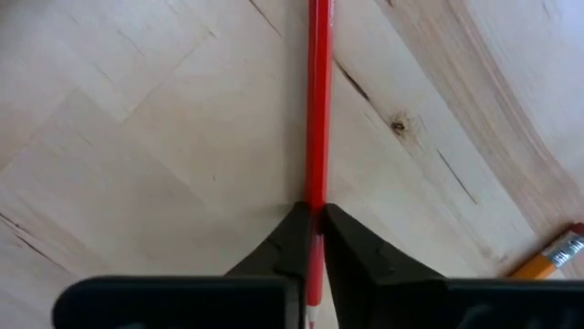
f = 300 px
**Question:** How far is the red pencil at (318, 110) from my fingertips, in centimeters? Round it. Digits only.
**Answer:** 4

